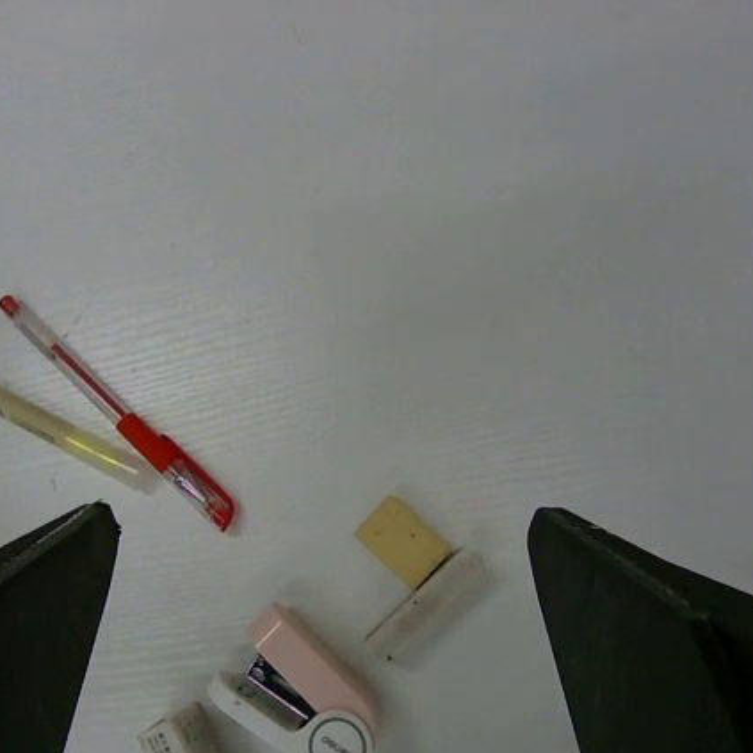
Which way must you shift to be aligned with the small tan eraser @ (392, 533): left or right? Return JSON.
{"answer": "right"}
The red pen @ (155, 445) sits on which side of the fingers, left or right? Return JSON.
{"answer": "left"}
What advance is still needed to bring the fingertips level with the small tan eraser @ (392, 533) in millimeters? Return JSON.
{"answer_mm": 65}
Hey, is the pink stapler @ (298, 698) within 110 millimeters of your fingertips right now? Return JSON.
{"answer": false}
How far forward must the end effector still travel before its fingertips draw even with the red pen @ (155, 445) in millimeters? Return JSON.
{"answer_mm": 103}
